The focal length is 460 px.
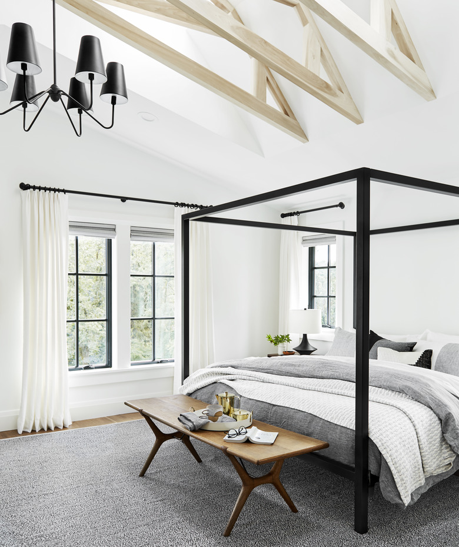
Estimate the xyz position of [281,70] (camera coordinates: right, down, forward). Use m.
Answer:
(0.33, -1.27, 2.90)

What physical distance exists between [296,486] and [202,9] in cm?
284

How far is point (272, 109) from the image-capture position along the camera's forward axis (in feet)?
11.7

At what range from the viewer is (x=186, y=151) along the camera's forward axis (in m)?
4.62

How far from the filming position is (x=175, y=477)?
304 centimetres

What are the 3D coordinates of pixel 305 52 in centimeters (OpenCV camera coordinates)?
(52, -150, 314)

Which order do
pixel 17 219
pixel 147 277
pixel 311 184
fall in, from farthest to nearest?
pixel 147 277
pixel 17 219
pixel 311 184

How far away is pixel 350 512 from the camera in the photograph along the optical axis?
2.54 m

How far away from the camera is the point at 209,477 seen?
303 centimetres

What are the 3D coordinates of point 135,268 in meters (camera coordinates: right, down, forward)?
(-1.02, -0.05, 4.99)

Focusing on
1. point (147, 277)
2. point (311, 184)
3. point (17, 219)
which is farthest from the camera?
point (147, 277)

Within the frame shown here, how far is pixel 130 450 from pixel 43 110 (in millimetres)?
3204

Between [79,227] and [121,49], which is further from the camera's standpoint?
[79,227]

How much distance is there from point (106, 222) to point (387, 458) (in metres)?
3.51

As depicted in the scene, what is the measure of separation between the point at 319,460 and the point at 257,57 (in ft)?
7.83

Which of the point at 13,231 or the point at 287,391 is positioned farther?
the point at 13,231

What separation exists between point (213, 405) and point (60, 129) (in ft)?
10.3

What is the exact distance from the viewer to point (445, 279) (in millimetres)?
4180

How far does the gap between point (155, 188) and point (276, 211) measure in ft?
5.52

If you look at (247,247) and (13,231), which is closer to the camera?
(13,231)

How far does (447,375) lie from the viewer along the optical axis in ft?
10.4

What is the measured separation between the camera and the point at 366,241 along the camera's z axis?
2275 millimetres

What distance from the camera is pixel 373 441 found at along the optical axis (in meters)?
2.33
